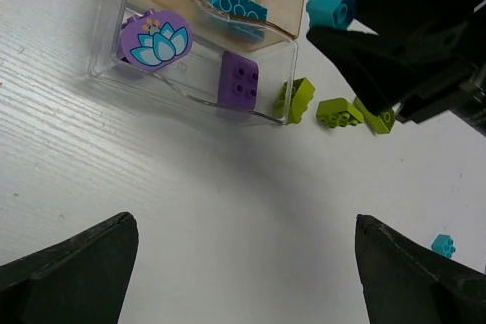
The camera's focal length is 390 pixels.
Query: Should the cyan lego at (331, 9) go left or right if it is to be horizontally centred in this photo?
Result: Left.
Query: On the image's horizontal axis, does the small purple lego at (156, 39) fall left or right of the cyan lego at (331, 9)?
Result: Left.
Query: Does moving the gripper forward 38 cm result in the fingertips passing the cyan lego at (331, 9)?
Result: Yes.
